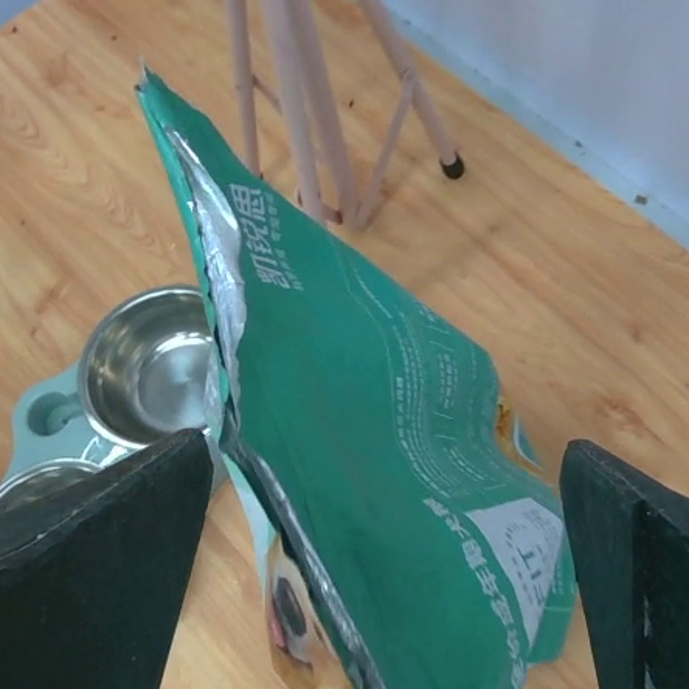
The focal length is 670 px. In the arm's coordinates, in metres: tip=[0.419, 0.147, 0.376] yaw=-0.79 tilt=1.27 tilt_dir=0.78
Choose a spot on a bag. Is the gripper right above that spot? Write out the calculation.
Bag: pixel (404, 508)
Going straight down, the gripper lands at: (394, 490)
Gap right in the picture ~ 0.003 m
Gap up in the picture ~ -0.004 m
Picture right, in the arm's axes = (cos(yaw), sin(yaw)) = (cos(-0.79), sin(-0.79)) = (0.704, -0.710)
Picture up, in the arm's axes = (-sin(yaw), cos(yaw)) = (0.710, 0.704)
Move = gap right * picture right + gap up * picture up = 0.003 * (0.704, -0.710) + (-0.004) * (0.710, 0.704) = (-0.001, -0.005) m
Goal = tip + move = (0.419, 0.147) + (-0.001, -0.005) = (0.418, 0.142) m
Length of the move = sqrt((-0.001)**2 + (-0.005)**2) = 0.005 m
Lined up (within 0.02 m)? 0.005 < 0.02, so yes
